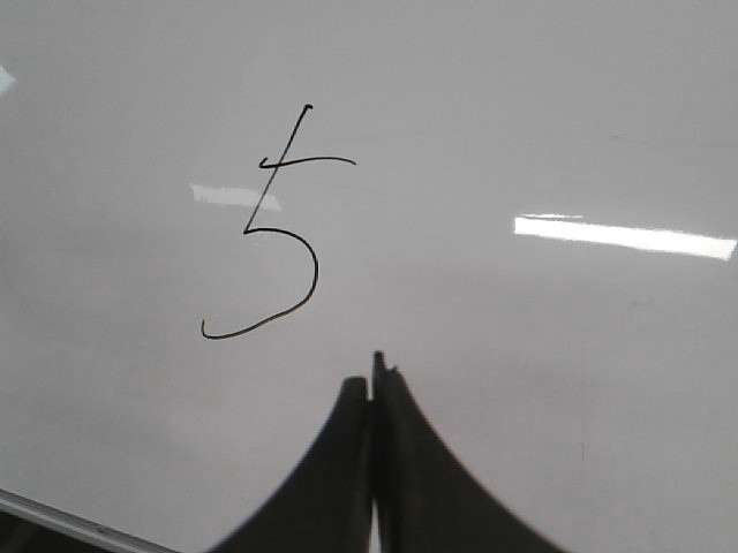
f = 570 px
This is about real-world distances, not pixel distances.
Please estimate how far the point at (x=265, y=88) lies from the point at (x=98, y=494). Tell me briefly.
Straight line: 36.0 centimeters.
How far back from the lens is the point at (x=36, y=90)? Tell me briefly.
49.7 centimeters, roughly.
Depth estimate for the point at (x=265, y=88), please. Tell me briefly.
It's 43.1 centimeters away.
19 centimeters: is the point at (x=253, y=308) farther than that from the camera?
yes
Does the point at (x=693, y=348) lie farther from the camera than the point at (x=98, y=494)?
no
